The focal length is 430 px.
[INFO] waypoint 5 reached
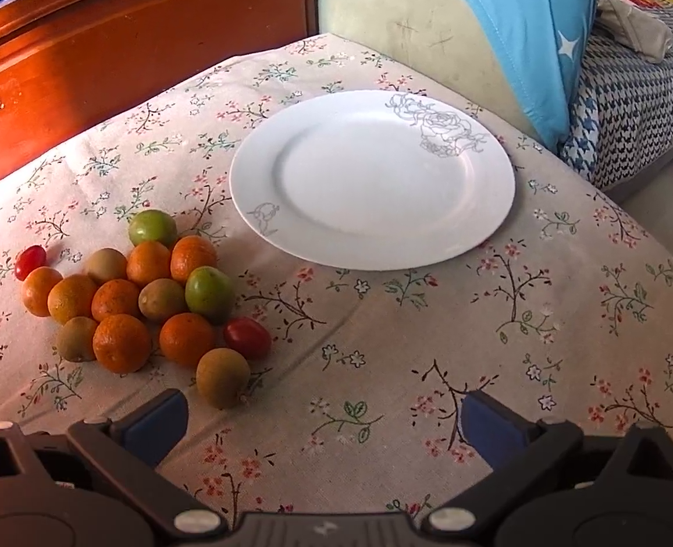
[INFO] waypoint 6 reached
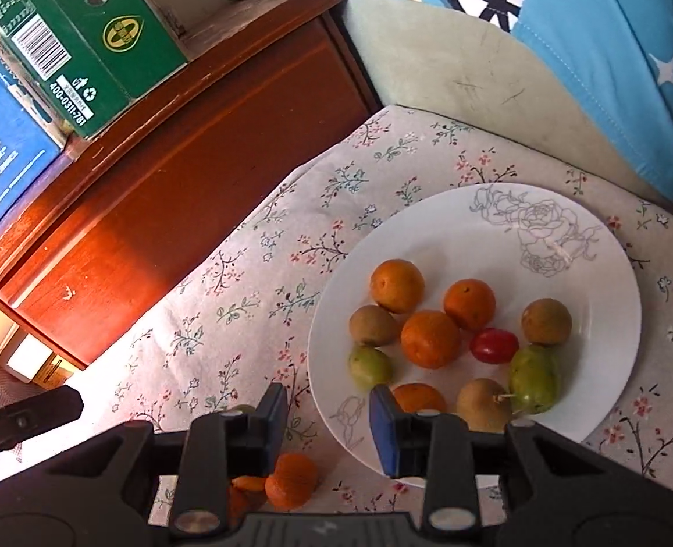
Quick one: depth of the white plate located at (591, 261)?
The depth is 0.219 meters.
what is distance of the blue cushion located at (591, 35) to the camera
Depth: 0.181 meters.
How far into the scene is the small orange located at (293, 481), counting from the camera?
It's 0.213 meters away.
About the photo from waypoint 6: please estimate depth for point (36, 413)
I'd say 0.159 meters.
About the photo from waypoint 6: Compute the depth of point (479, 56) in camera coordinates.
0.279 meters or so.
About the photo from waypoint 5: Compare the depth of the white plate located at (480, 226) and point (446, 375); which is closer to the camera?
Point (446, 375) is in front.
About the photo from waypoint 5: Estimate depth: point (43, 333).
Roughly 0.232 meters from the viewpoint.
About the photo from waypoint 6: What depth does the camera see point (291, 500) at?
Approximately 0.210 meters.
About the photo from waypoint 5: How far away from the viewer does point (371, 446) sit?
0.193 meters, roughly.
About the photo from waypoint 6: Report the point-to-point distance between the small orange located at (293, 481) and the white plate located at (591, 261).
About 0.208 meters.
